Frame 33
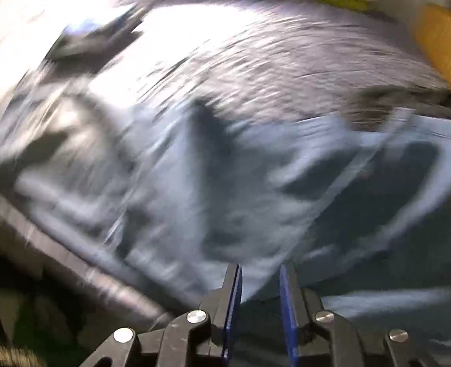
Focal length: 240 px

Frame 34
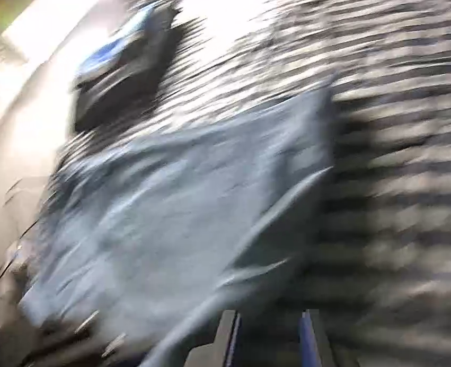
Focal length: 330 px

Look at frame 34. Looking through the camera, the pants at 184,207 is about 260 millimeters away.
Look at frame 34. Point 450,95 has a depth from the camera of 168 millimeters.
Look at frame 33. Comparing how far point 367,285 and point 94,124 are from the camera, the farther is point 94,124.
